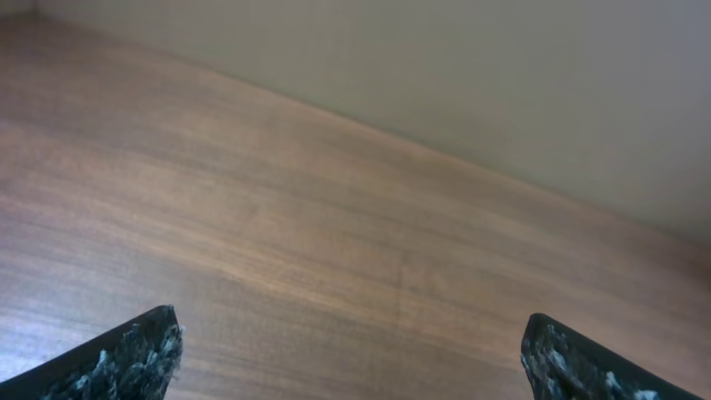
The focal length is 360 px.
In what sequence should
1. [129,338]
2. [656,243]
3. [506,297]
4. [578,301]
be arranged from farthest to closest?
[656,243] → [578,301] → [506,297] → [129,338]

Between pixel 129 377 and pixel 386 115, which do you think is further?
pixel 386 115

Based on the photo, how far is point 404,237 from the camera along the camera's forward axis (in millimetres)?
418

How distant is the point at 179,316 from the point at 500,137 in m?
0.551

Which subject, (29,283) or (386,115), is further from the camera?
(386,115)

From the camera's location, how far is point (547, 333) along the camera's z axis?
0.279 feet

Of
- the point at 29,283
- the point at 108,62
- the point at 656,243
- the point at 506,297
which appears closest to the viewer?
the point at 29,283

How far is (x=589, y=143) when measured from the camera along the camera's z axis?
604 mm

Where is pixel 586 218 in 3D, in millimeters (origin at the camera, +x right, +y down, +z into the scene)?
(393, 30, 610)

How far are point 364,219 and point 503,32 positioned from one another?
0.353 meters

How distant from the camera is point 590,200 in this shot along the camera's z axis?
26.15 inches

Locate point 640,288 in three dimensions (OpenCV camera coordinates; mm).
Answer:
(394, 121, 494)

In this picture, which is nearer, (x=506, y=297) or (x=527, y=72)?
(x=506, y=297)

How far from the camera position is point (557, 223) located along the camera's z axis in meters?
0.563

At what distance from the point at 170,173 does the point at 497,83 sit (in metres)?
0.484

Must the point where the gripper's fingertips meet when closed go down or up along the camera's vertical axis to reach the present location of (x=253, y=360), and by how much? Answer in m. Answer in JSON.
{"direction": "down", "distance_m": 0.081}

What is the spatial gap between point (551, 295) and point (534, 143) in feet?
0.967

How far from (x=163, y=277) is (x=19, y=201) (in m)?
0.141

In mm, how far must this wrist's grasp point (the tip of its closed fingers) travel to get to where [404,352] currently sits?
230

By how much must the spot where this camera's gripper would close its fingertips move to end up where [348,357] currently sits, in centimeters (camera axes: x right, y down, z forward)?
(-0.5, 8.9, 18.7)

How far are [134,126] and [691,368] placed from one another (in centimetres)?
69.2

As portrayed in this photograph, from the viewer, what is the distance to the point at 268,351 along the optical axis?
0.265 meters

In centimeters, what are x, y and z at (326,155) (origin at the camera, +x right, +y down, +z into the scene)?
(-4.2, -6.4, 50.4)

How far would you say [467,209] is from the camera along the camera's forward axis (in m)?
0.510

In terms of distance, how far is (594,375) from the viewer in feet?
0.225

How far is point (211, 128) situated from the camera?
46.8cm

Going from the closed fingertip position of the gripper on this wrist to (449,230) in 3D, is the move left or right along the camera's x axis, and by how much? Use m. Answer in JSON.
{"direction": "right", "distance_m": 0.119}
